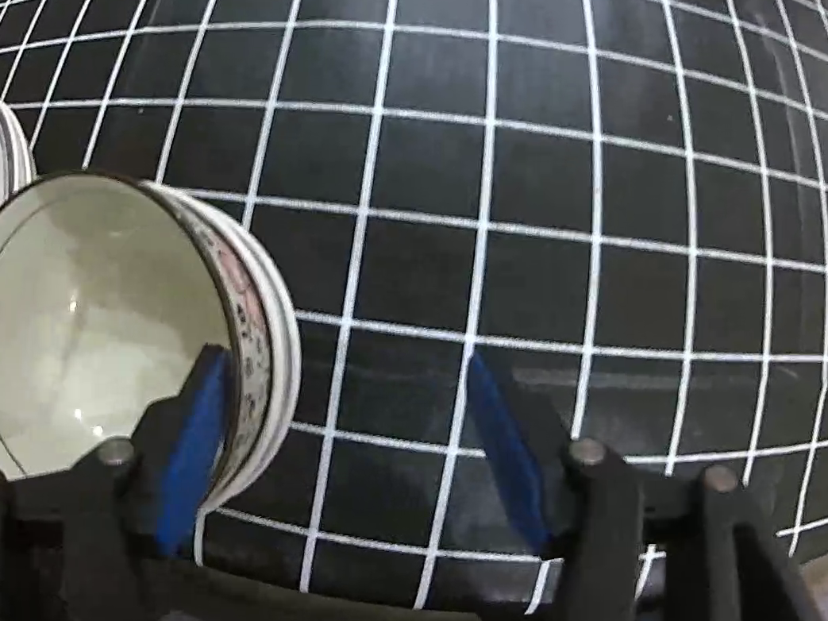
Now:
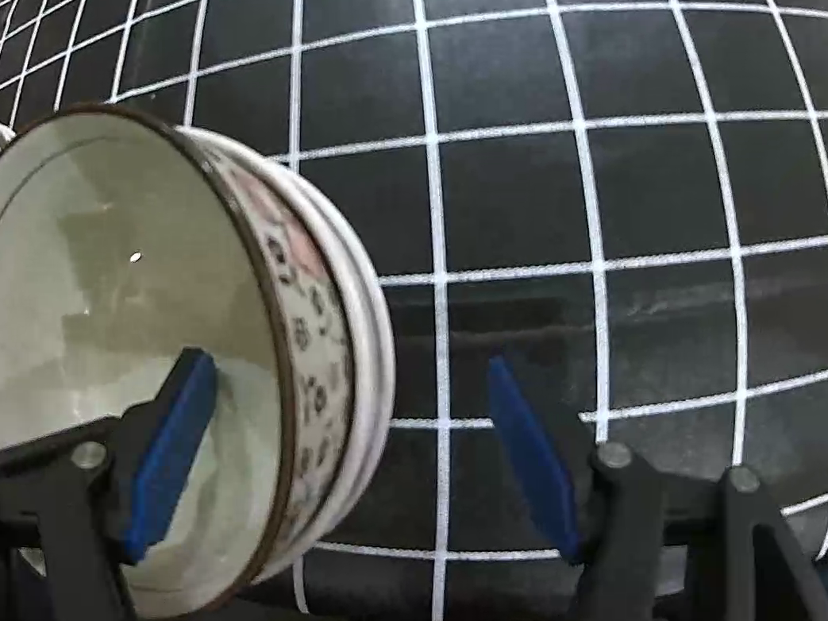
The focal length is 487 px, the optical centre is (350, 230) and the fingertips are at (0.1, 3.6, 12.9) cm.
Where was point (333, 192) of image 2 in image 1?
[275, 237]
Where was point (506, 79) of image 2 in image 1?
[435, 173]
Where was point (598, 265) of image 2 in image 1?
[470, 338]
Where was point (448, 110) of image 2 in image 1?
[381, 190]
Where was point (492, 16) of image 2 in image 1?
[438, 116]
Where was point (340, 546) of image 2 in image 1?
[236, 513]
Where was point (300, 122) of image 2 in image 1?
[261, 171]
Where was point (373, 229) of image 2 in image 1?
[301, 271]
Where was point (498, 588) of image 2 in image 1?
[355, 568]
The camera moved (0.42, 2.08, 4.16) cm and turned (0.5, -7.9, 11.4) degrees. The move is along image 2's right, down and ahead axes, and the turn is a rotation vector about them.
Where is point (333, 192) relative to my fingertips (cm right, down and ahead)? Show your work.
Same point in image 1: (275, 237)
Lens distortion: small
Without the rotation = (275, 237) rotated by (-0.5, 7.9, -11.4) degrees = (346, 249)
Shift in y = 249 - 192 = 57 px
Pixels from centre = 249 - 230 = 19 px
Depth = (focal length × move down - pixels from centre × move ahead) / shift = (487 × 2.08 - 19 × 4.16) / 57 = (1012.96 - 79.04) / 57 = 933.92 / 57 = 16.4 cm
Right of the camera = (x - centre x) × depth / focal length = (333 - 350) × 16.4 / 487 = -0.6 cm
Down from the camera = (y - centre y) × depth / focal length = (192 - 230) × 16.4 / 487 = -1.3 cm
Offset = (right, down, depth) - fingertips = (-0.6, -1.3, 16.4) - (0.1, 3.6, 12.9) = (-0.7, -4.9, 3.5) cm
If I closed now, would that point be between the fingertips? no
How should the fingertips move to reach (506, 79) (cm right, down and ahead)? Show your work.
Same point in image 1: (435, 173)
Lens distortion: too large to triangulate
Depth by eye ≈ 15.6 cm
Right of the camera ≈ 5.4 cm
Down from the camera ≈ -5.2 cm
Offset = (right, down, depth) - fingertips = (5.4, -5.2, 15.6) - (0.1, 3.6, 12.9) = (5.3, -8.8, 2.7) cm
If I closed now, would that point be between the fingertips? no
